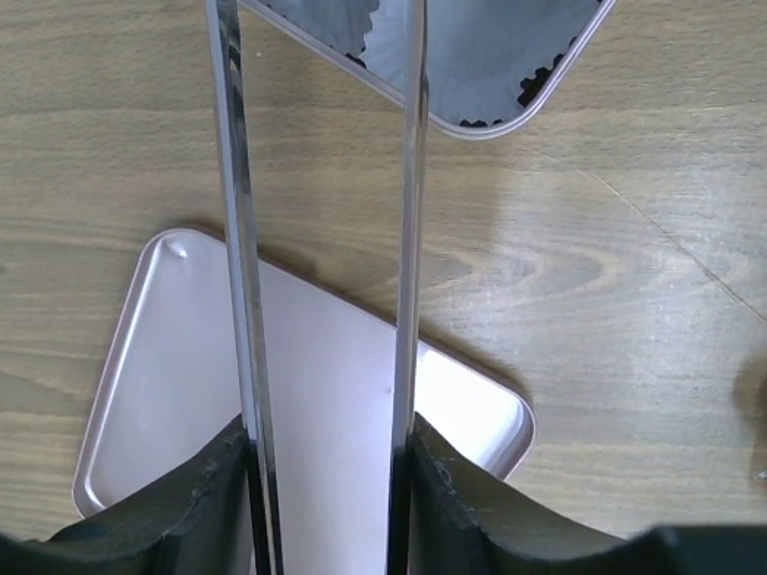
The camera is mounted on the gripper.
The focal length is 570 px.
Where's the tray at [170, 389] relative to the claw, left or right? My answer: left.
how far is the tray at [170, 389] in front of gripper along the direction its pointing It's 3.4 inches.
